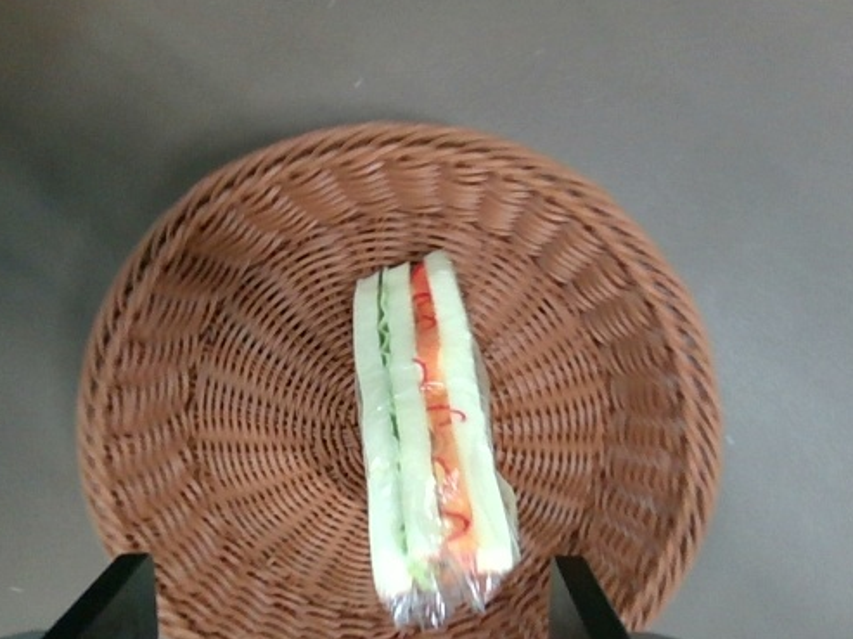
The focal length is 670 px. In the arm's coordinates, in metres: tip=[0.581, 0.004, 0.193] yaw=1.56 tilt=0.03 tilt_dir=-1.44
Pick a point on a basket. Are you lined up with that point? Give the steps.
Basket: at (196, 445)
Going straight down, the gripper lands at: (381, 443)
Offset right in the image: about -0.104 m
Offset up in the image: about -0.030 m
Image right, in the arm's axes = (cos(yaw), sin(yaw)) = (cos(1.56), sin(1.56)) = (0.011, 1.000)
Image up, in the arm's axes = (-sin(yaw), cos(yaw)) = (-1.000, 0.011)
Move = offset right * image right + offset up * image up = -0.104 * (0.011, 1.000) + (-0.030) * (-1.000, 0.011) = (0.029, -0.104) m
New position = tip + move = (0.581, 0.004) + (0.029, -0.104) = (0.610, -0.100) m
Length of the move = sqrt(0.029^2 + (-0.104)^2) = 0.108 m
Lined up (within 0.02 m)? 0.108 >= 0.02, so no
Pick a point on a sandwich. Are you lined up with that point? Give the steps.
Sandwich: at (428, 438)
Going straight down, the gripper lands at: (381, 443)
Offset right in the image: about 0.018 m
Offset up in the image: about 0.002 m
Image right, in the arm's axes = (cos(yaw), sin(yaw)) = (cos(1.56), sin(1.56)) = (0.011, 1.000)
Image up, in the arm's axes = (-sin(yaw), cos(yaw)) = (-1.000, 0.011)
Move = offset right * image right + offset up * image up = 0.018 * (0.011, 1.000) + 0.002 * (-1.000, 0.011) = (-0.002, 0.018) m
New position = tip + move = (0.581, 0.004) + (-0.002, 0.018) = (0.579, 0.022) m
Length of the move = sqrt((-0.002)^2 + 0.018^2) = 0.018 m
Lined up (within 0.02 m)? 0.018 < 0.02, so yes
